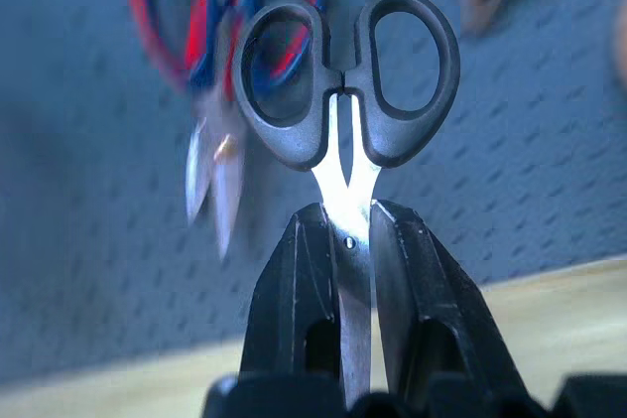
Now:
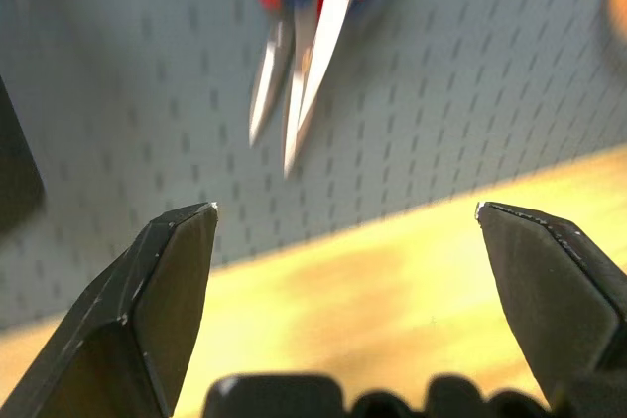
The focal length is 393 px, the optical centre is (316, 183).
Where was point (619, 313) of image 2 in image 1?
on the gripper
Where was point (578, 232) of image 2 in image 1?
on the gripper
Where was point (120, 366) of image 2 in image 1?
on the gripper
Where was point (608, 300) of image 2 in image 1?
on the gripper
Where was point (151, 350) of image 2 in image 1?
on the gripper
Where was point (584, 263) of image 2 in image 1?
on the gripper
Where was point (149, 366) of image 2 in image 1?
on the gripper
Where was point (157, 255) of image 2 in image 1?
on the gripper
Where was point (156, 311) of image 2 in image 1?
on the gripper
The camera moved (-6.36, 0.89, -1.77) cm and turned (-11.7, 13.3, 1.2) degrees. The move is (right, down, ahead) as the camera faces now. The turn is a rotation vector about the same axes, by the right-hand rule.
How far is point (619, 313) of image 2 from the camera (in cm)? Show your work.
In image 1: it moves with the camera, so can't triangulate
Depth by eye ≈ 6.1 cm
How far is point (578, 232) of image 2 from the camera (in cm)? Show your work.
In image 1: it moves with the camera, so can't triangulate
Depth by eye ≈ 7.8 cm
